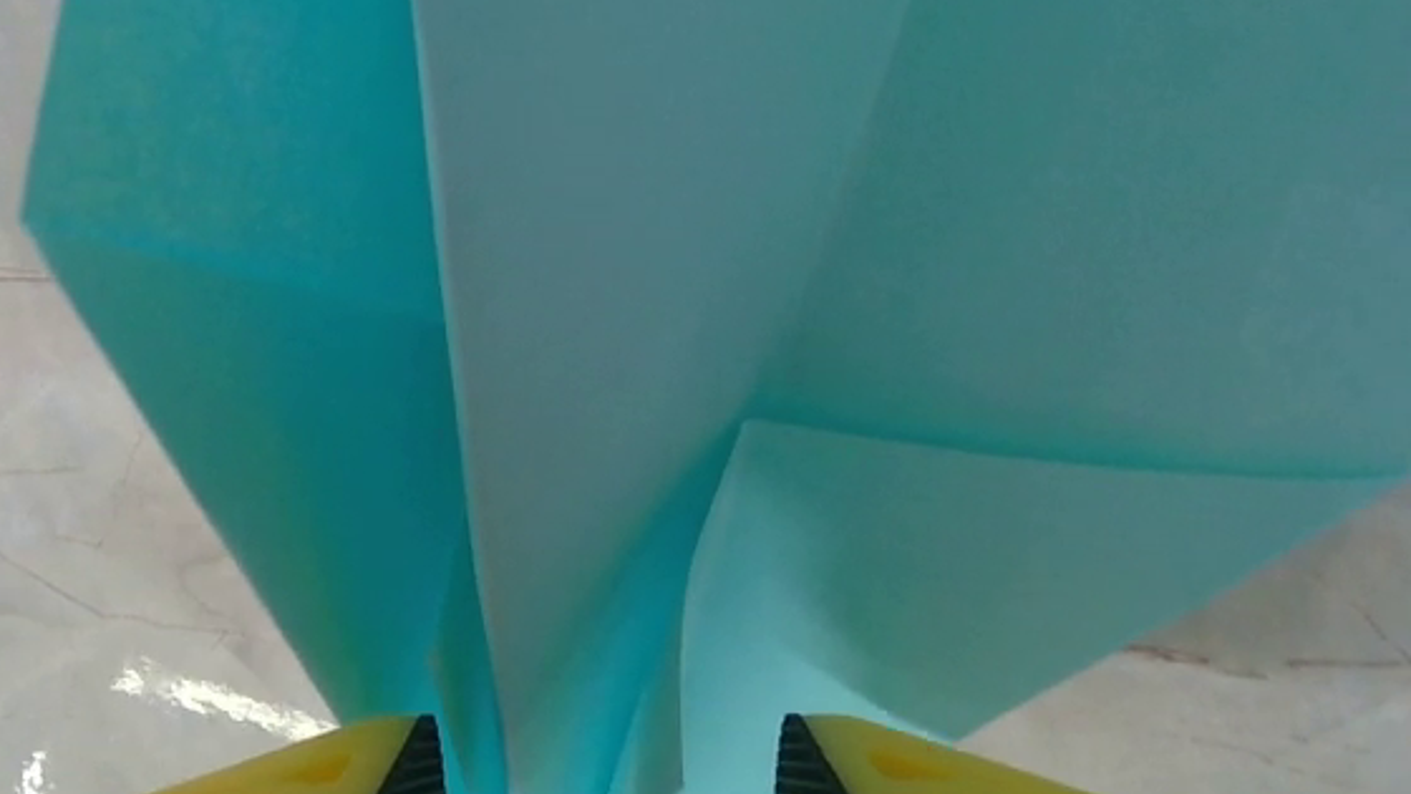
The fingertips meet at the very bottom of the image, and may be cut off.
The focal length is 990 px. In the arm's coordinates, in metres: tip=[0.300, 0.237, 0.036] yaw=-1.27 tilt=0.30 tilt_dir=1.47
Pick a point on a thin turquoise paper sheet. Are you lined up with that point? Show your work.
Thin turquoise paper sheet: at (883, 298)
Spot straight below the gripper: (647, 667)
Gap right in the image ≈ 0.022 m
Gap up in the image ≈ 0.040 m
Image right, in the arm's axes = (cos(yaw), sin(yaw)) = (cos(-1.27), sin(-1.27)) = (0.296, -0.955)
Image up, in the arm's axes = (-sin(yaw), cos(yaw)) = (0.955, 0.296)
Move = gap right × image right + gap up × image up = 0.022 × (0.296, -0.955) + 0.040 × (0.955, 0.296) = (0.045, -0.009) m
New position = tip + move = (0.300, 0.237) + (0.045, -0.009) = (0.345, 0.228) m
Distance to move = √(0.045² + (-0.009)²) = 0.046 m
Lined up (within 0.02 m)? 0.046 ≥ 0.02, so no
